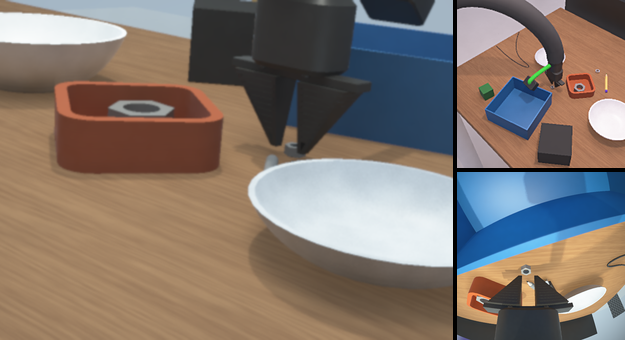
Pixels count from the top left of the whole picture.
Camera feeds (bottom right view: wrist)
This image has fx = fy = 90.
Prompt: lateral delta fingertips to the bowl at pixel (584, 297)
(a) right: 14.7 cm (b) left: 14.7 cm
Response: (a)

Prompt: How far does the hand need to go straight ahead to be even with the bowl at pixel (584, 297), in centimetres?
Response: 0.8 cm

